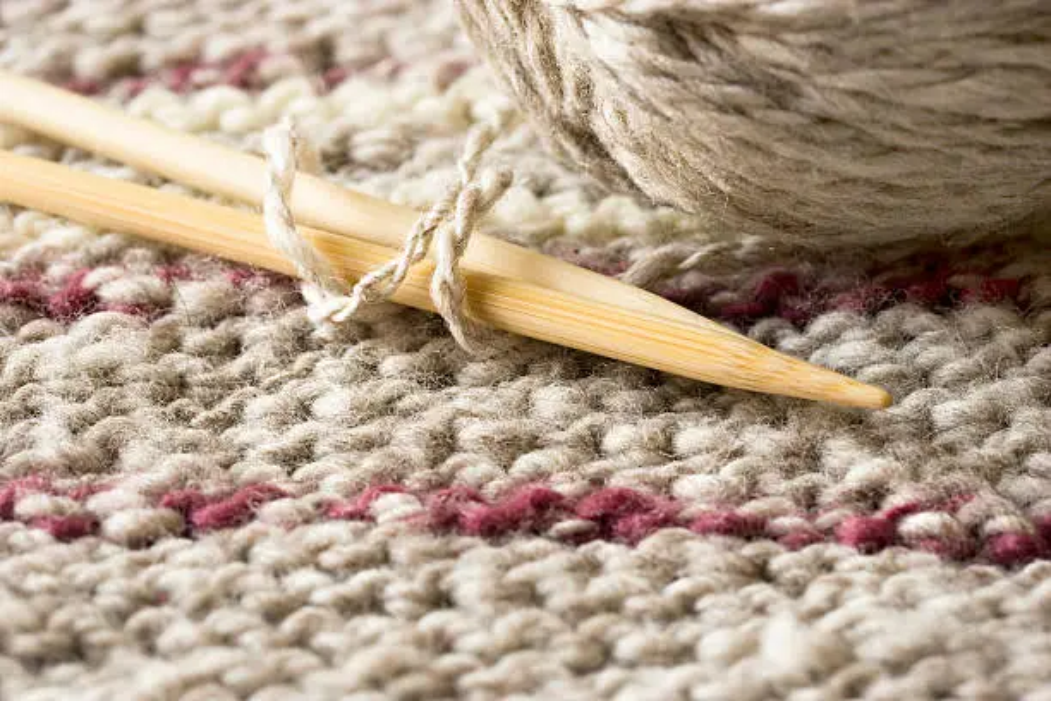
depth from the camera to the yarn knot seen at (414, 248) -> 22.1 cm
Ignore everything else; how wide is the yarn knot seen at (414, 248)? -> 1.9 cm
